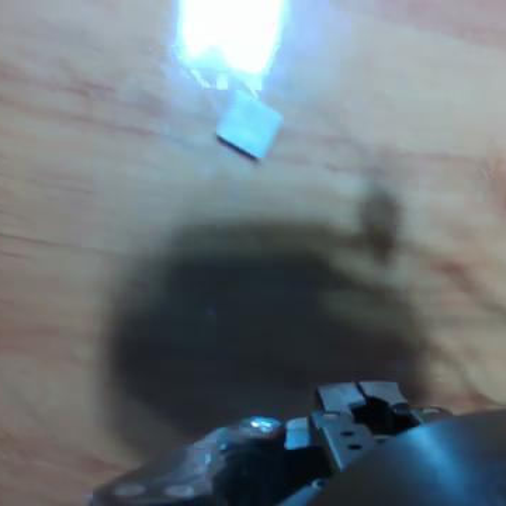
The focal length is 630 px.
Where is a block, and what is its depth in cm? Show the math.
Pixel: (249, 125)
Edges: (225, 112), (273, 139)
Apparent span = √((273 - 225)² + (139 - 112)²) = 55 px
Real span ≈ 3.4 cm
Depth = focal length · real span / apparent span = 630 · 3.4 / 55 = 38.9 cm
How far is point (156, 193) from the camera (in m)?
0.408
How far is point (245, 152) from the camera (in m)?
0.404
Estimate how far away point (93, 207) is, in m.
0.409
